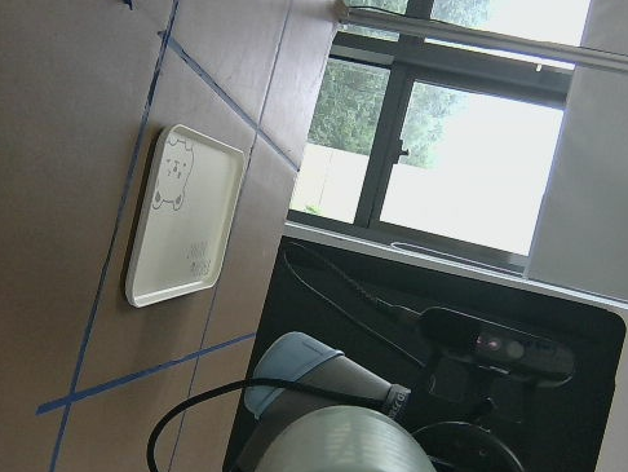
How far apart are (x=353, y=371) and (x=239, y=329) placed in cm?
83.3

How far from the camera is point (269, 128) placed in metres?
1.107

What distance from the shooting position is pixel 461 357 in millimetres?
380

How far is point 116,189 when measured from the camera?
617 millimetres

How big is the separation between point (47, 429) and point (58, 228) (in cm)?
21.4

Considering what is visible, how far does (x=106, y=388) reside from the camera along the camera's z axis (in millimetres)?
705

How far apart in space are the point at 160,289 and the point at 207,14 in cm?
35.2

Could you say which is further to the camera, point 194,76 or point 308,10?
point 308,10

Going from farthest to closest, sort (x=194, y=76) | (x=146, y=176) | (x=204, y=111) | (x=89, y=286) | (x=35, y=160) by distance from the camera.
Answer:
(x=204, y=111) → (x=194, y=76) → (x=146, y=176) → (x=89, y=286) → (x=35, y=160)

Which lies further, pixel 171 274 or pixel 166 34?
pixel 171 274

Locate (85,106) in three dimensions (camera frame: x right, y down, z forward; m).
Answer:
(-0.202, -0.114, 0.530)

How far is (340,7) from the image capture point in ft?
4.612

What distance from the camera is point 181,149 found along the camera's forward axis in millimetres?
747

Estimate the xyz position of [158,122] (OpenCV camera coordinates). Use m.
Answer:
(-0.174, -0.127, 0.672)

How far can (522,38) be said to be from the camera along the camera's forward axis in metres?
1.395

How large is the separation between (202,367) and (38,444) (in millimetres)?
482

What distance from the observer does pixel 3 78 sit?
424 millimetres

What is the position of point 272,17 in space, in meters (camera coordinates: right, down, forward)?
(-0.068, -0.352, 0.972)

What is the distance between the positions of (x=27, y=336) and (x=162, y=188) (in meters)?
0.254

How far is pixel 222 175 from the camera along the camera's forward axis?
3.018 ft

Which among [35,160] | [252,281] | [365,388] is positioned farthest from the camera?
[252,281]

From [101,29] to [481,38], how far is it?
3.580 feet

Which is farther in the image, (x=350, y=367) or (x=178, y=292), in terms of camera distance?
(x=178, y=292)
